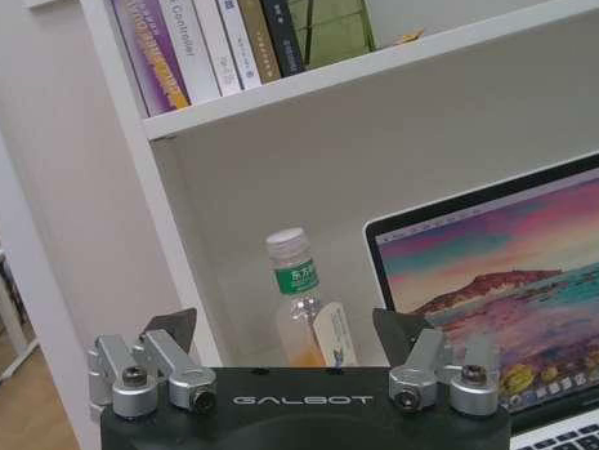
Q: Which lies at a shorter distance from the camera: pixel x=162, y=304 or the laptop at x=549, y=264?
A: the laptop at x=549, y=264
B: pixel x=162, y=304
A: A
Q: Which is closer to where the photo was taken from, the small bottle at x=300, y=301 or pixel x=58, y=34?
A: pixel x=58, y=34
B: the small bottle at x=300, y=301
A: B
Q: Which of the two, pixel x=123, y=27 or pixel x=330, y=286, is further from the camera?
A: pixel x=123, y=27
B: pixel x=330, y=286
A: B
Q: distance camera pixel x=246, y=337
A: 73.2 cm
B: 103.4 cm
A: A
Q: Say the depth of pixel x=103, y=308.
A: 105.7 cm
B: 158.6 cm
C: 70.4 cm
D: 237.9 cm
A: C
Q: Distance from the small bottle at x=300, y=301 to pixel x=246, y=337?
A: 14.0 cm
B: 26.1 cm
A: B
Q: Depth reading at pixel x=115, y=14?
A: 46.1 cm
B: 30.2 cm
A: A
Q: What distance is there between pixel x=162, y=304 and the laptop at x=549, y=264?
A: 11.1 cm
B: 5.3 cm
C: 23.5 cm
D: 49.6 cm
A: D
